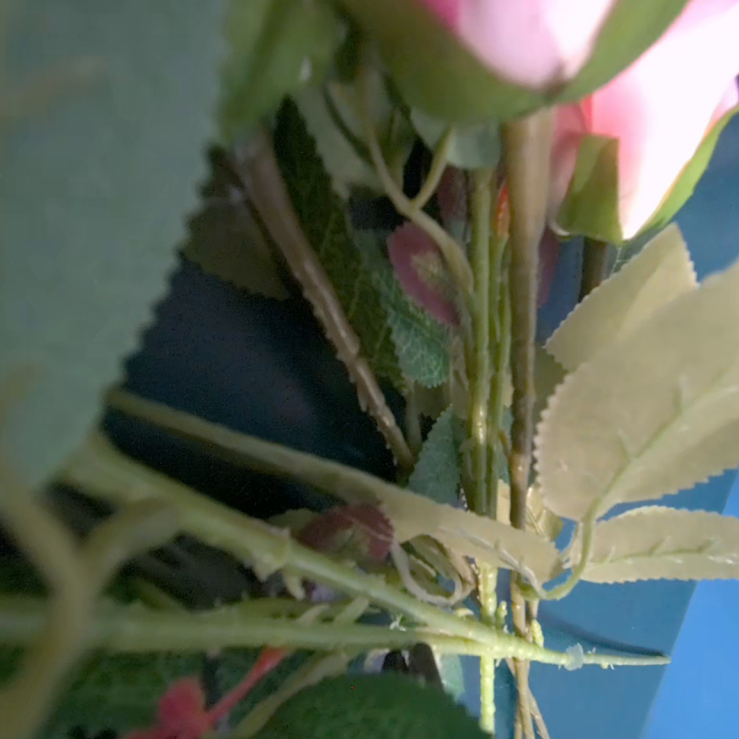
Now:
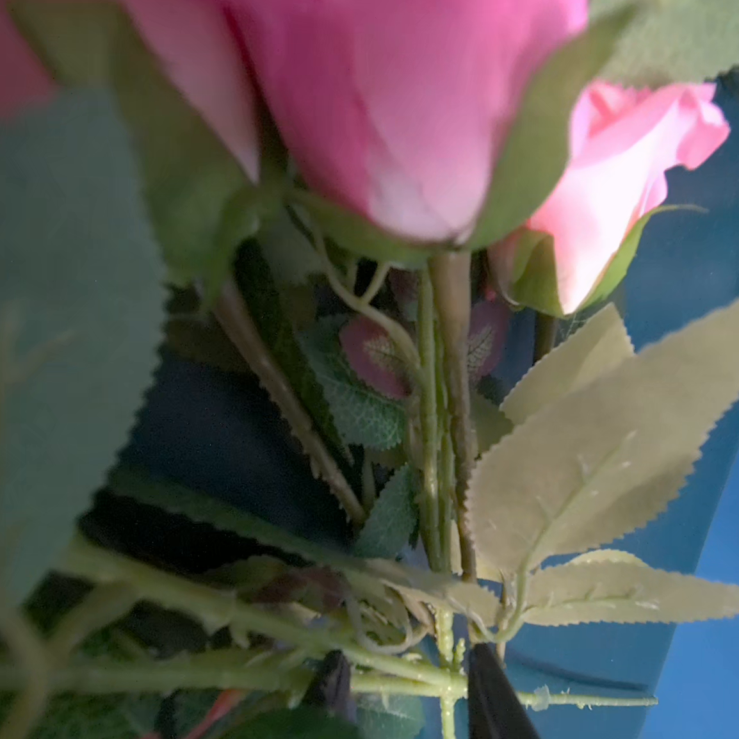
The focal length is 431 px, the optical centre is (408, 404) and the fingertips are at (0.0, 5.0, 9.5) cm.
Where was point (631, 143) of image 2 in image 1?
[728, 5]
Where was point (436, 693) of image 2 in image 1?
[482, 652]
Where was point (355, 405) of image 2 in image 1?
[400, 333]
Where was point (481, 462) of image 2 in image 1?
[562, 387]
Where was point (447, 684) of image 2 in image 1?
[494, 643]
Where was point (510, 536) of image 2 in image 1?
[581, 479]
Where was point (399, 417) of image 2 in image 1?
[443, 354]
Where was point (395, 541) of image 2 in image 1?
[443, 490]
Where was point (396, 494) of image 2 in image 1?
[442, 438]
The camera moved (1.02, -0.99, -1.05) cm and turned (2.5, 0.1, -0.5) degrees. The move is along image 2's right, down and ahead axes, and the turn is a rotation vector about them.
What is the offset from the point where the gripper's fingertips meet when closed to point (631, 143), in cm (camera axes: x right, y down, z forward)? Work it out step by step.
In image 1: (728, 5)
Lens distortion: small
With the camera's turn undone = (728, 5) rotated by (-2.5, -0.1, 0.5) degrees = (718, 42)
Parallax in y = 42 - 143 = -101 px
Pixels from centre = 42 - 404 = -362 px
Depth = (focal length * move down - pixels from centre * move ahead) / parallax = (431 * (-0.99) - (-362) * (-1.05)) / (-101) = (-426.69 - 380.1) / (-101) = -806.79 / (-101) = 8.0 cm
Right of the camera: about 4.1 cm
Down from the camera: about -4.6 cm
Offset = (right, down, depth) - fingertips = (4.1, -4.6, 8.0) - (0.0, 5.0, 9.5) = (4.1, -9.6, -1.5) cm
Between the fingers? no
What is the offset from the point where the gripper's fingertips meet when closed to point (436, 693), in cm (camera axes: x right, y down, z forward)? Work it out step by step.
In image 1: (482, 652)
Lens distortion: small
With the camera's turn undone = (482, 652) rotated by (-2.5, -0.1, 0.5) degrees = (481, 678)
Parallax in x = 481 - 436 = 45 px
Pixels from centre = 481 - 408 = 73 px
Depth = (focal length * move right - pixels from centre * move ahead) / parallax = (431 * 1.02 - 73 * (-1.05)) / 45 = (439.62 - (-76.65)) / 45 = 516.27 / 45 = 11.5 cm
Right of the camera: about 0.8 cm
Down from the camera: about 7.2 cm
Offset = (right, down, depth) - fingertips = (0.8, 7.2, 11.5) - (0.0, 5.0, 9.5) = (0.8, 2.2, 2.0) cm
Between the fingers? no
